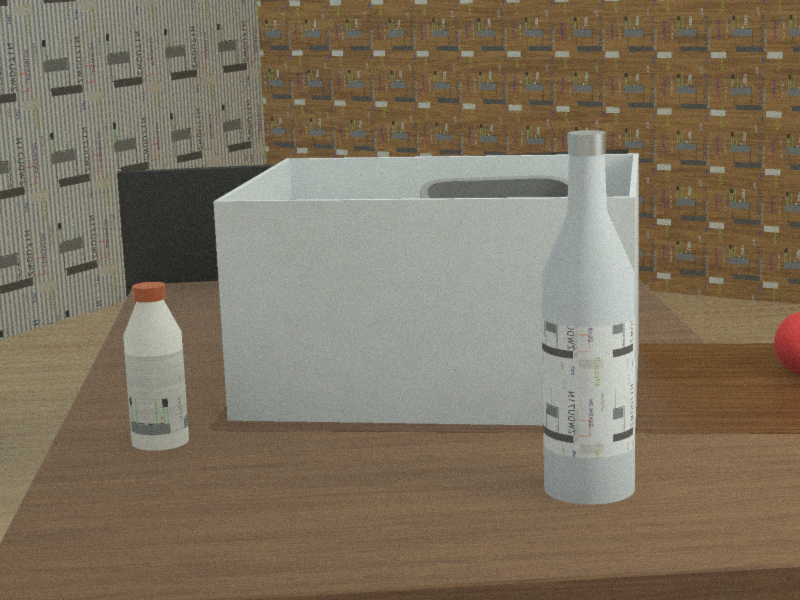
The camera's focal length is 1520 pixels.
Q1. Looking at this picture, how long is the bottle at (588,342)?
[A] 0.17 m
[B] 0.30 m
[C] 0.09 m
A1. [B] 0.30 m

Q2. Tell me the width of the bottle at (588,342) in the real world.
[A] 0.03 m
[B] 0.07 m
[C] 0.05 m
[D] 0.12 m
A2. [B] 0.07 m

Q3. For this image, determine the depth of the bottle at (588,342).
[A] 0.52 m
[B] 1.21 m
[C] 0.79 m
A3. [B] 1.21 m

